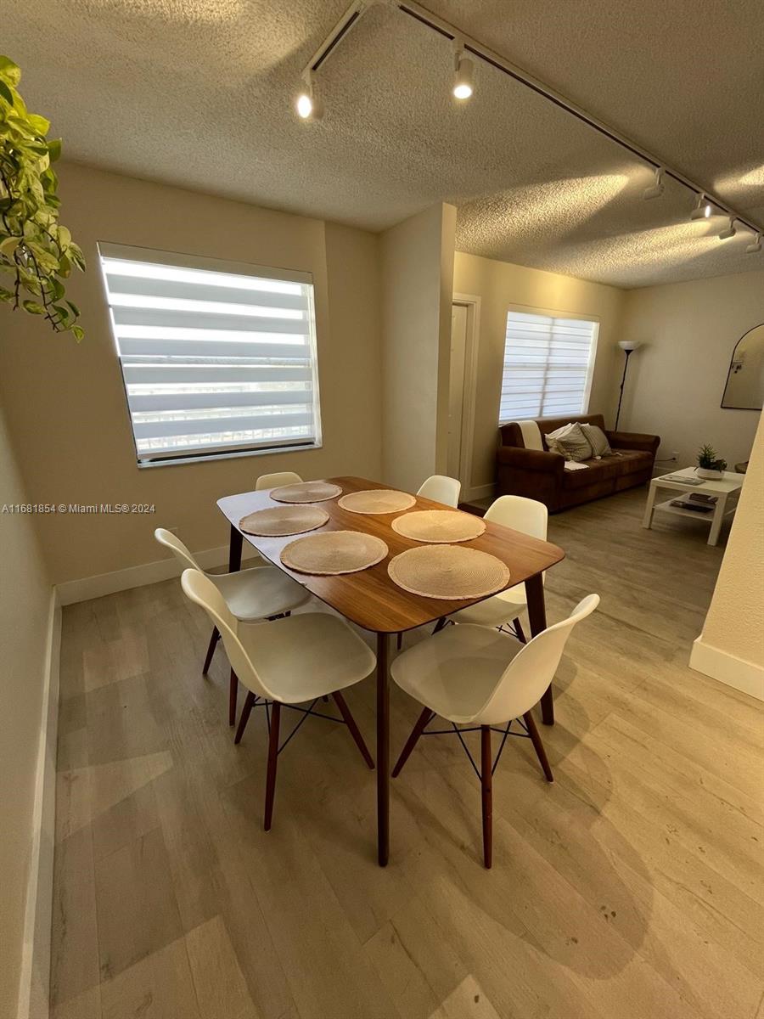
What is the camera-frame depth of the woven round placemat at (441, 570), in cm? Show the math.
Edge pixels: (387, 573), (509, 573)
Real size across the line of sight ≈ 39.8 cm
Apparent size = 509 − 387 = 122 px
Focal length ≈ 400 px
Distance = focal length × real size ÷ apparent size = 400 × 39.8 ÷ 122 = 130.5 cm
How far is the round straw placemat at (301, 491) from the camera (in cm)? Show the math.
Edge pixels: (269, 496), (342, 489)
Real size across the line of sight ≈ 39.9 cm
Apparent size = √((342 − 269)² + (496 − 489)²) = 73 px
Distance = focal length × real size ÷ apparent size = 400 × 39.9 ÷ 73 = 218.6 cm
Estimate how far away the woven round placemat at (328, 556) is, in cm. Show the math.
Edge pixels: (280, 553), (388, 553)
Real size across the line of sight ≈ 39.4 cm
Apparent size = 388 − 280 = 108 px
Distance = focal length × real size ÷ apparent size = 400 × 39.4 ÷ 108 = 145.9 cm
